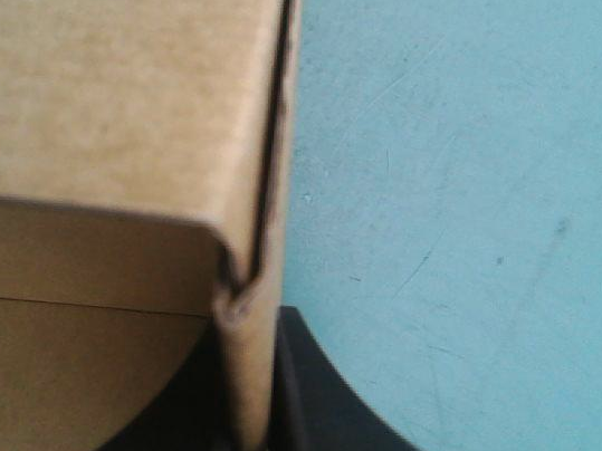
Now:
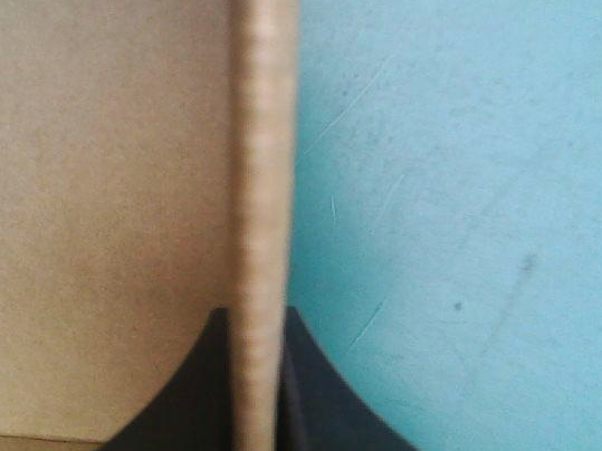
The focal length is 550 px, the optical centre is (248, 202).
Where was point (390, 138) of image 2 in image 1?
[444, 104]
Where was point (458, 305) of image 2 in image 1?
[500, 260]
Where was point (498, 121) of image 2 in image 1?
[537, 99]
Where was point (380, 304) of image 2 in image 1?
[428, 254]
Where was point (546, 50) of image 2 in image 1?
[577, 46]
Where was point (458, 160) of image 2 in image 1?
[503, 128]
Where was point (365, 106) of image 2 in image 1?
[424, 73]
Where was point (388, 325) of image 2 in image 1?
[434, 274]
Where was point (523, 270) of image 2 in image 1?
[557, 232]
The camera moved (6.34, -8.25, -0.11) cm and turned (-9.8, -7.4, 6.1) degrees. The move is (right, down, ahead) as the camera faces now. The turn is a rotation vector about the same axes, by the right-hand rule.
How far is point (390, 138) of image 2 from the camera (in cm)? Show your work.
Match in image 1: (444, 104)
Lens distortion: small
Without the rotation = (444, 104) rotated by (9.8, 7.4, -6.1) degrees = (523, -33)
Parallax in y = -33 − 138 = -171 px
Pixels from centre = -33 − 202 = -235 px
Depth = (focal length × move down − pixels from centre × move ahead) ÷ parallax = (550 × (-8.25) − (-235) × (-0.11)) ÷ (-171) = (-4537.5 − 25.85) ÷ (-171) = -4563.35 ÷ (-171) = 26.7 cm
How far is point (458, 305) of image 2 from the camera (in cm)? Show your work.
Match in image 1: (500, 260)
Lens distortion: small
Without the rotation = (500, 260) rotated by (9.8, 7.4, -6.1) degrees = (592, 133)
Parallax in y = 133 − 305 = -172 px
Pixels from centre = 133 − 202 = -69 px
Depth = (focal length × move down − pixels from centre × move ahead) ÷ parallax = (550 × (-8.25) − (-69) × (-0.11)) ÷ (-172) = (-4537.5 − 7.59) ÷ (-172) = -4545.09 ÷ (-172) = 26.4 cm
